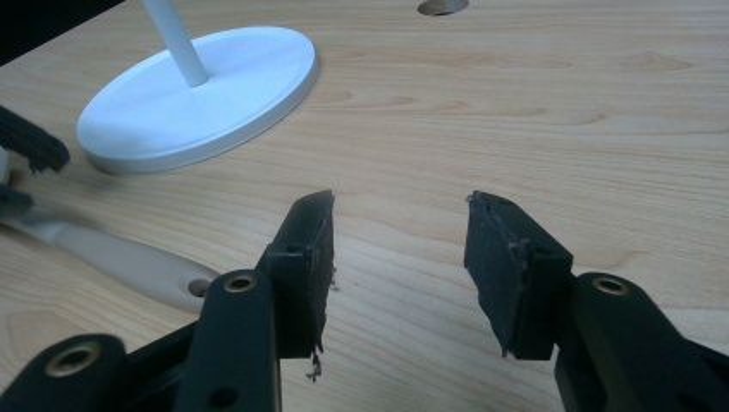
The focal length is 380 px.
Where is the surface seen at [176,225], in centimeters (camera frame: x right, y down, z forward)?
(-11.1, 1.2, 22.1)

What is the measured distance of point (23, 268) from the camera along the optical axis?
8.69 inches

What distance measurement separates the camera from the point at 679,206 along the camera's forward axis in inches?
6.64

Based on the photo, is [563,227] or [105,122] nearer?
[563,227]

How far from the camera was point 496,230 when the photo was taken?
0.084 meters

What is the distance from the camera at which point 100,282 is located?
0.202m

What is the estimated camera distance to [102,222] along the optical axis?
0.776ft

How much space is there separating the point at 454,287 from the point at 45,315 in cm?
20.9

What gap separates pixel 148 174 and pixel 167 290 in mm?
121

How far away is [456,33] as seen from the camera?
12.66 inches

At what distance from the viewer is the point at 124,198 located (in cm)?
24.9

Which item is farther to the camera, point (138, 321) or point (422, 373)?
point (138, 321)

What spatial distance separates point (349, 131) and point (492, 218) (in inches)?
6.96

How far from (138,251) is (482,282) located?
183 millimetres

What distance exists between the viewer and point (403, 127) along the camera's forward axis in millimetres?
245

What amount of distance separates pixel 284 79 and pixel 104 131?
150mm

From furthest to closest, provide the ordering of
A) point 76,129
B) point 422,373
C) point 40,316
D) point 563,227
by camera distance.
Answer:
point 76,129
point 40,316
point 563,227
point 422,373

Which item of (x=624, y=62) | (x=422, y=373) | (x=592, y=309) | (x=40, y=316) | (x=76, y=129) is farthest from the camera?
(x=76, y=129)

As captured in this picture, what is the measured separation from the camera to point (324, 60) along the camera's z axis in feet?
1.084

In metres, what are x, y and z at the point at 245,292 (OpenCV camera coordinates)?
(-0.022, 0.016, 0.069)

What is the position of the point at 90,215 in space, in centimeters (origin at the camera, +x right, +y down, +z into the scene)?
(-18.0, 0.7, 24.3)

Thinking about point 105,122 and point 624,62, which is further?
point 105,122

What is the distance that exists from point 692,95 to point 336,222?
220mm
